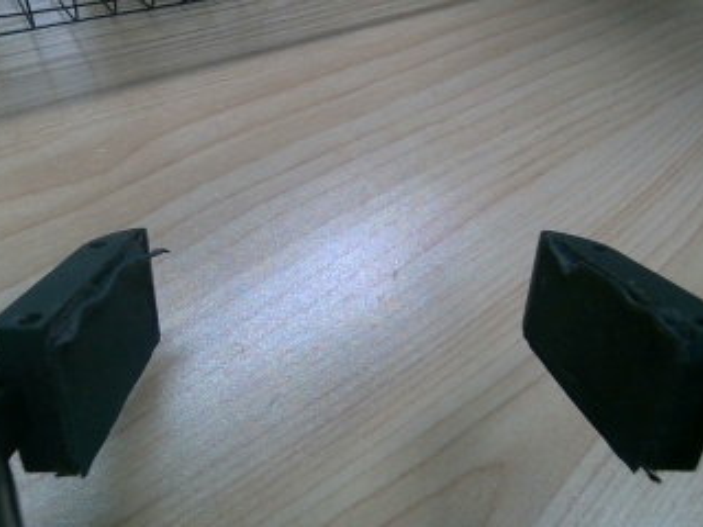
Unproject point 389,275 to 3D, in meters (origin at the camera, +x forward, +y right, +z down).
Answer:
(0.139, 0.011, 0.003)

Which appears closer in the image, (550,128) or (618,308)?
(618,308)

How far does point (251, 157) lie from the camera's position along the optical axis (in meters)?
0.148

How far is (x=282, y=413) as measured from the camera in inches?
4.41

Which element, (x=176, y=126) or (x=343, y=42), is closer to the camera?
(x=176, y=126)

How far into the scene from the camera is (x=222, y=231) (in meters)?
0.132

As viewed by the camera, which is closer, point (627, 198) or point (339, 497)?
point (339, 497)

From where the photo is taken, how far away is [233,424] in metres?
0.108

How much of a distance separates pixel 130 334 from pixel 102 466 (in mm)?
34

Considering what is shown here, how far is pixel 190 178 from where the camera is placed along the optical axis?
138 mm

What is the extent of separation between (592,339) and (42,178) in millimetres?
138

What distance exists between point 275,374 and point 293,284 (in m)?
0.026

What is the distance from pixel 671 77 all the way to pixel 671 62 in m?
0.013

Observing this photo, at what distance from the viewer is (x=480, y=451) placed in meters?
0.120

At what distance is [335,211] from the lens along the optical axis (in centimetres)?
14.6

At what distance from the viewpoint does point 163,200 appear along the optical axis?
132 mm

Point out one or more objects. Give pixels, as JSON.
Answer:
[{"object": "basket", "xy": [12, 18]}]

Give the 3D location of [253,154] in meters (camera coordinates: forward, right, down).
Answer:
(0.149, -0.031, -0.034)
